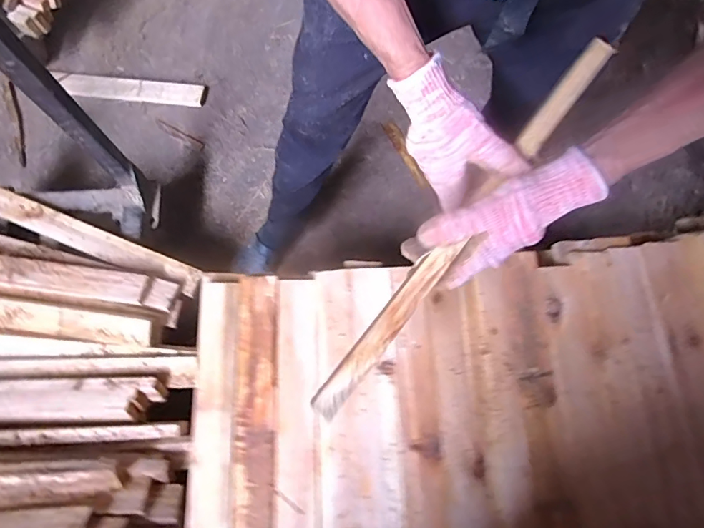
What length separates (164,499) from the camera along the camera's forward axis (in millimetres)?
712

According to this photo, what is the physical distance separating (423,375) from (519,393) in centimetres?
12.4

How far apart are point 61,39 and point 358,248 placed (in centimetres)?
99.8

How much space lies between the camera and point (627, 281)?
668mm

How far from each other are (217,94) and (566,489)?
1.11 metres

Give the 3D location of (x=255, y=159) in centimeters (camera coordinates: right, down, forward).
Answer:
(-24.3, -26.1, 113.7)

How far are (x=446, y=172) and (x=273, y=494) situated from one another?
433mm

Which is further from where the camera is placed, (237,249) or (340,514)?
(237,249)

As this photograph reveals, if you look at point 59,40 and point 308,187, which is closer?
point 308,187

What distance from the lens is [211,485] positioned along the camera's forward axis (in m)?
0.57

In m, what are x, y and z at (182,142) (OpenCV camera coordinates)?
(-0.434, -0.311, 1.141)

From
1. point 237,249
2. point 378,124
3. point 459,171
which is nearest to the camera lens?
point 459,171

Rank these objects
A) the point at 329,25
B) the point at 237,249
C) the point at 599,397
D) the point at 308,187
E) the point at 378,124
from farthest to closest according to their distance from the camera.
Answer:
the point at 378,124 > the point at 237,249 > the point at 308,187 > the point at 599,397 > the point at 329,25

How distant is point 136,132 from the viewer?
1142mm

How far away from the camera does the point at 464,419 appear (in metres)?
0.61

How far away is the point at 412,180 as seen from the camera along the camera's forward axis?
1.16 meters

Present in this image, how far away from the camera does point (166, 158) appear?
1.13 m

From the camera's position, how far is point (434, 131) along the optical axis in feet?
1.44

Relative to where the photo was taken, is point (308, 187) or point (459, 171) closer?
point (459, 171)

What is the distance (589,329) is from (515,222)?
337 millimetres

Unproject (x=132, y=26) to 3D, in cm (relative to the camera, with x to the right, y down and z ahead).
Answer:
(-61.1, -66.0, 122.9)

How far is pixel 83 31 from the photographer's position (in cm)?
121.8

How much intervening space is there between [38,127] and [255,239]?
0.68m
